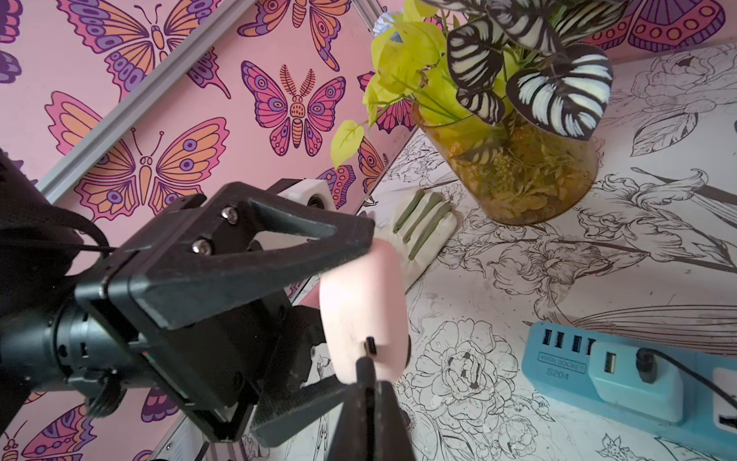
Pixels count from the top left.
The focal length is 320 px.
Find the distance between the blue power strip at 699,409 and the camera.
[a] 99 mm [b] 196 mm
[b] 196 mm
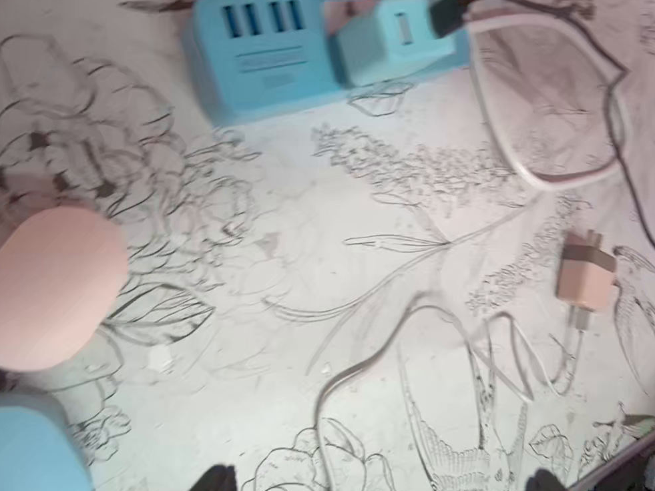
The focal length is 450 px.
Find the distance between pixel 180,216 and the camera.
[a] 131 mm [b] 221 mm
[b] 221 mm
